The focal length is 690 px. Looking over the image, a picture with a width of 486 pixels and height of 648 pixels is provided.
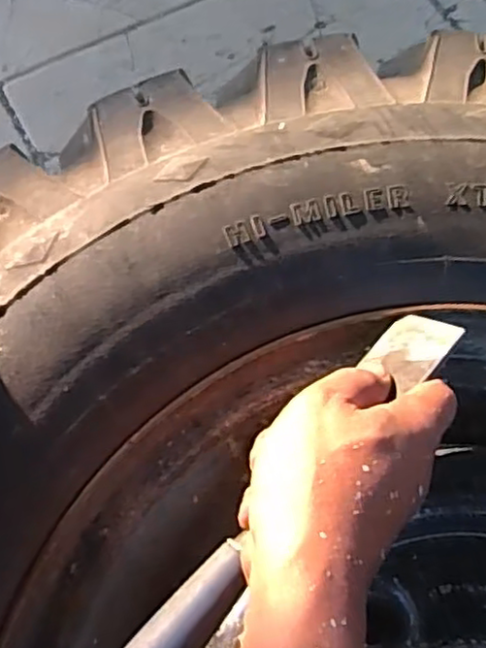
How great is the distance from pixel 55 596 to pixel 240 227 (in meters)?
0.195

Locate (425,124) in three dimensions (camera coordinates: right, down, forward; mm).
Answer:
(95, -104, 362)

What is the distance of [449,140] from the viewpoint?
35.7 centimetres

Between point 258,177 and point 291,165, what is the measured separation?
0.059 ft

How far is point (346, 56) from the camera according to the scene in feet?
1.302

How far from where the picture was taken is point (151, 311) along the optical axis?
0.338 m

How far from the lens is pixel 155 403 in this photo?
0.340 m

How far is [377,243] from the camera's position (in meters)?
0.350

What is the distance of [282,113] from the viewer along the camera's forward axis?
0.373 m

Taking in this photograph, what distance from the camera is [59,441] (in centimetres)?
32.6

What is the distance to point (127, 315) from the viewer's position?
0.336 m

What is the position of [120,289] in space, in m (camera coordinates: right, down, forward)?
(-0.058, -0.016, 0.337)

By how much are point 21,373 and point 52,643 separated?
125 millimetres

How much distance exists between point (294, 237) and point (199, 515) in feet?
0.512

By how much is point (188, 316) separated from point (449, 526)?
0.168m

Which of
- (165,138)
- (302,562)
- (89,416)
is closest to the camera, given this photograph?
(302,562)

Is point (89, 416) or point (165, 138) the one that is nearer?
point (89, 416)

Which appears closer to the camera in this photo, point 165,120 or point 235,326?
point 235,326

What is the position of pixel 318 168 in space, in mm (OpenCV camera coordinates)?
(39, -79, 354)

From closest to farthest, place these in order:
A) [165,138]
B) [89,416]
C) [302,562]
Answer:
[302,562] < [89,416] < [165,138]

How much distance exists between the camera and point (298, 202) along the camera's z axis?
0.350m

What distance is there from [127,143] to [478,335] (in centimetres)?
21.2

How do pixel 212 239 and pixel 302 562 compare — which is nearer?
pixel 302 562
